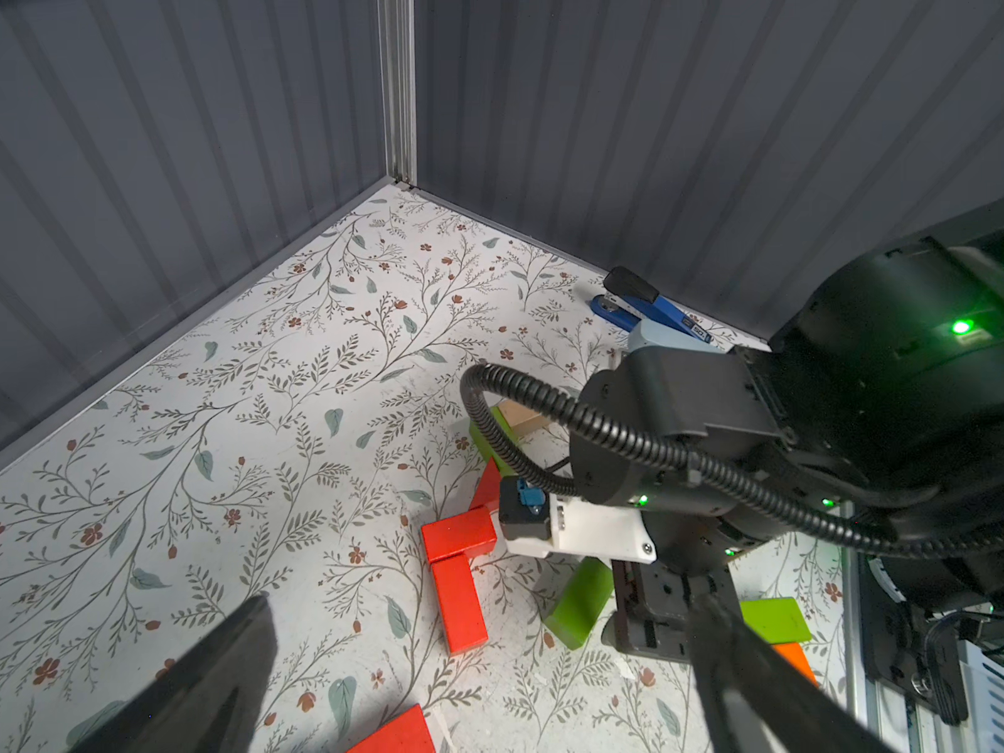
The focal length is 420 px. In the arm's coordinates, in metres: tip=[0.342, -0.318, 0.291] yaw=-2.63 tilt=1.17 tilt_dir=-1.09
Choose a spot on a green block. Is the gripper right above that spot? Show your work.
Green block: pixel (580, 602)
Where the gripper would land: (444, 713)
Error right in the picture ≈ 0.099 m
Error up in the picture ≈ 0.062 m
Picture right, in the arm's axes = (cos(yaw), sin(yaw)) = (cos(-2.63), sin(-2.63)) = (-0.872, -0.490)
Picture up, in the arm's axes = (-sin(yaw), cos(yaw)) = (0.490, -0.872)
Move = error right * picture right + error up * picture up = 0.099 * (-0.872, -0.490) + 0.062 * (0.490, -0.872) = (-0.056, -0.103) m
New position = tip + move = (0.342, -0.318) + (-0.056, -0.103) = (0.286, -0.421) m
Length of the move = sqrt((-0.056)^2 + (-0.103)^2) = 0.117 m
Lined up (within 0.02 m)? 0.117 >= 0.02, so no
